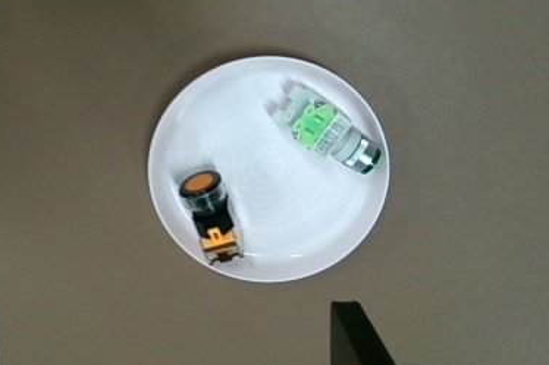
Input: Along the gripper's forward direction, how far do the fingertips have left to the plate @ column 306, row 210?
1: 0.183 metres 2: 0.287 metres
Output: 2
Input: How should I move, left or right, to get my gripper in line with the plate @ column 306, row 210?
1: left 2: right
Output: 2
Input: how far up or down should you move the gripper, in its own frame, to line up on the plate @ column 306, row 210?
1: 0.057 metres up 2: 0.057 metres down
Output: 2
